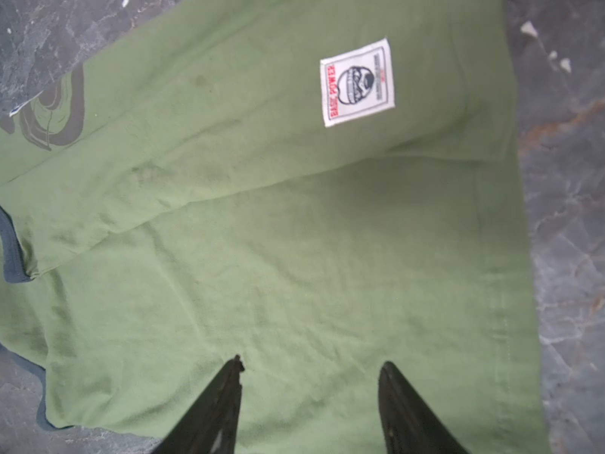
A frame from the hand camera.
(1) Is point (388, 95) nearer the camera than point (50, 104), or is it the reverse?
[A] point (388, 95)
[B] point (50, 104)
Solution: [A]
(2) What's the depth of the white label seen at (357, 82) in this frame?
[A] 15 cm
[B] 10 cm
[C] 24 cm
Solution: [A]
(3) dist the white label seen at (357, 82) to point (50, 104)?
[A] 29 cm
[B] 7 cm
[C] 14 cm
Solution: [A]
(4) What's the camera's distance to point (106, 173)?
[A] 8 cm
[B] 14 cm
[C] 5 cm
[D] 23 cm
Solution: [D]
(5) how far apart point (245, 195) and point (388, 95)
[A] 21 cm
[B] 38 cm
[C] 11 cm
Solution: [C]
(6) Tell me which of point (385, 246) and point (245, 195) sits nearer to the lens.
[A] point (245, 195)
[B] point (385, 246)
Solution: [B]
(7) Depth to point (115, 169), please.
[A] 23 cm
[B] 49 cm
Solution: [A]
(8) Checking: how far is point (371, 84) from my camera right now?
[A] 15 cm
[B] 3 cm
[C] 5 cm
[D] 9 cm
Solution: [A]
